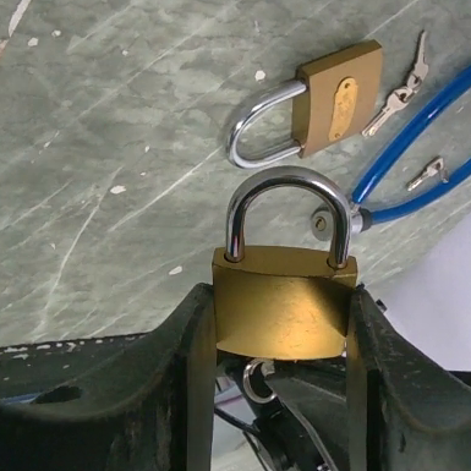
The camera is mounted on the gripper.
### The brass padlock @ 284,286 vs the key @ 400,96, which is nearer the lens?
the brass padlock

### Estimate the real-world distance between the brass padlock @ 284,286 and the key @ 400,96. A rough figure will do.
27 cm

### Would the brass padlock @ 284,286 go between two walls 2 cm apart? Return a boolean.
false

